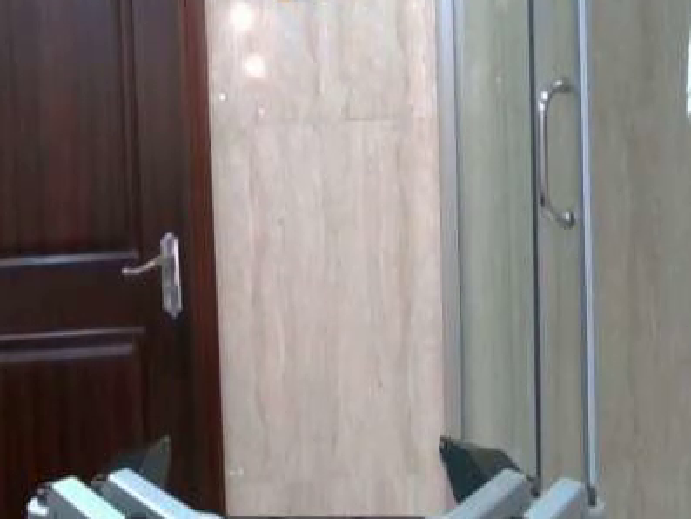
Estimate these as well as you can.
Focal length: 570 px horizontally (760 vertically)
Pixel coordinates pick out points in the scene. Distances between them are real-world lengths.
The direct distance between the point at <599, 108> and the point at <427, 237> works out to 1.5 ft.
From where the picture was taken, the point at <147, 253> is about 4.3 ft away.
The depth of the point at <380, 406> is 4.3 ft.
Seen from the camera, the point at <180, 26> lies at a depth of 4.0 ft.
